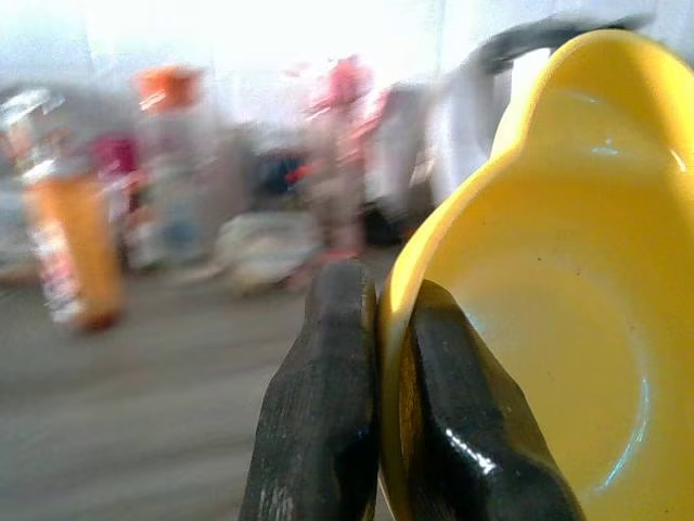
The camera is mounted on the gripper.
[request] What's the z-distance of pixel (643, 90) from the camera, in millimeters? A rough figure will do. Write numbers in words.
[reply] One hundred fifteen millimetres.
[request] What's the z-distance of pixel (631, 163) from the camera, in millimeters? A rough figure will do. Write numbers in words.
[reply] One hundred twenty-four millimetres.
[request] What's the z-distance of pixel (94, 39) from the camera, in millimeters? A rough figure will do. Write numbers in words.
[reply] Six hundred thirty-five millimetres.
[request] What's the z-distance of pixel (639, 119) from the camera, in millimeters? A rough figure will do. Write numbers in words.
[reply] One hundred nineteen millimetres.
